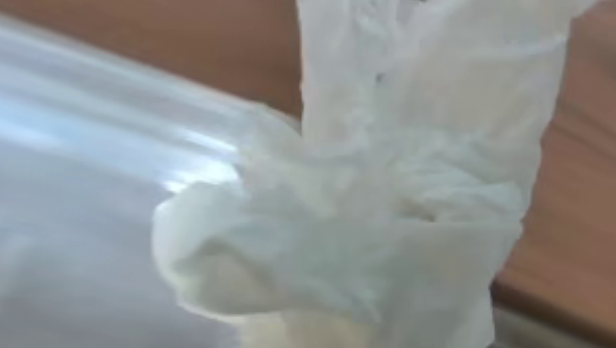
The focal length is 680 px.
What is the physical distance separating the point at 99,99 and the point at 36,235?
0.07m

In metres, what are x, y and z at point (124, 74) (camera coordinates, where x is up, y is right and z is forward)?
(0.045, -0.083, 0.321)

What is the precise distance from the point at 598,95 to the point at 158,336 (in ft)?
0.82

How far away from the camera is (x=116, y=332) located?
28.4cm

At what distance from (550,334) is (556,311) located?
0.050ft

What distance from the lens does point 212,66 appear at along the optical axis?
328 mm

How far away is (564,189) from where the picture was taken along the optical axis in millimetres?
334

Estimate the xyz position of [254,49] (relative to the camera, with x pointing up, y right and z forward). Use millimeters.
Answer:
(60, -25, 333)

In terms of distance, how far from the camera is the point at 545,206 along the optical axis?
1.082 ft

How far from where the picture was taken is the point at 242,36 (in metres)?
0.33

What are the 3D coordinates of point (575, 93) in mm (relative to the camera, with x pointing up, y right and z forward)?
(42, 141, 350)

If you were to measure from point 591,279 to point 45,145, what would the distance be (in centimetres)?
26.0

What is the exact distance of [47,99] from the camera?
0.31 meters

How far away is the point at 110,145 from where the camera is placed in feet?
1.00

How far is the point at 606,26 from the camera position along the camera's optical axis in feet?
1.20

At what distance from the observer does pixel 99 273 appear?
0.29 metres
